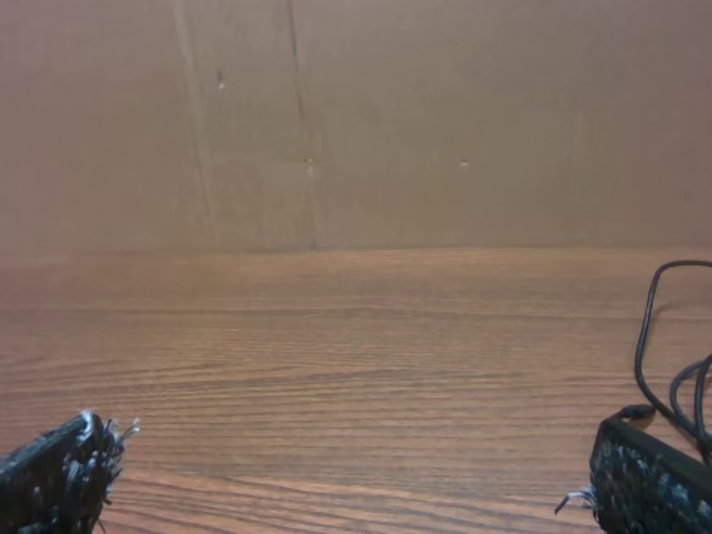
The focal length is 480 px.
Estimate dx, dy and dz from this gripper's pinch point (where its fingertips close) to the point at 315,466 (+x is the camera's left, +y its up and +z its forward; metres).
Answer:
(0.028, -0.100, 0.228)

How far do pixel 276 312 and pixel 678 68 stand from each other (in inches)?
19.60

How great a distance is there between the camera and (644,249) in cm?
57.4

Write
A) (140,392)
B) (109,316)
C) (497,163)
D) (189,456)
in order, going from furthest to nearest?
(497,163) → (109,316) → (140,392) → (189,456)

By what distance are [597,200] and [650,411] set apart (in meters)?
0.308

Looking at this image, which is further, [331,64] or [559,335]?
[331,64]

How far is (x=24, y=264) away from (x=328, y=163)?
47.4 cm

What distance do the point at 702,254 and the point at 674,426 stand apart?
0.314m

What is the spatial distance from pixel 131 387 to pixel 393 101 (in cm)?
41.0

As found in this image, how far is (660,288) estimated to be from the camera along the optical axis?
0.492 m

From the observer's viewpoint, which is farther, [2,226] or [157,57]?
[2,226]

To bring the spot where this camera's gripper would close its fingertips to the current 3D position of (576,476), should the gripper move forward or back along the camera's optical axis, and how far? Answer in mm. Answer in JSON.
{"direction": "forward", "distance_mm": 202}

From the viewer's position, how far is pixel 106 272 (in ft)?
2.130

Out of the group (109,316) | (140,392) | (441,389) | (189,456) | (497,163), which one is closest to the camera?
(189,456)

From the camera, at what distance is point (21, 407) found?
405 mm

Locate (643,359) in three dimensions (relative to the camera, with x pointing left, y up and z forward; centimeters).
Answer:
(-23.7, -7.6, 39.3)

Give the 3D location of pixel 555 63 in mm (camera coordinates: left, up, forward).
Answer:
(-217, 222, 518)

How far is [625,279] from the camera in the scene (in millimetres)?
514

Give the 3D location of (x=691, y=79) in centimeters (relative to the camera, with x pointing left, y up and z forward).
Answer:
(-35.7, 19.9, 50.3)

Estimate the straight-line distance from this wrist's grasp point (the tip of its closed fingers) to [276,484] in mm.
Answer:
247

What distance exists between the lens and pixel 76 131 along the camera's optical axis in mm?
645

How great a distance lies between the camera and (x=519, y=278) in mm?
538

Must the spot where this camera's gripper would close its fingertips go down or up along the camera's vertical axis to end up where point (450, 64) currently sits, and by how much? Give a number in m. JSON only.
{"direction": "up", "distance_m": 0.261}

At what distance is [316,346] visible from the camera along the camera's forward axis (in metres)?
0.450

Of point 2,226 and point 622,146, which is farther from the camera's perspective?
point 2,226

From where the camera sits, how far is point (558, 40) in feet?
1.667

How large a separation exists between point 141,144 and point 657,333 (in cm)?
63.3
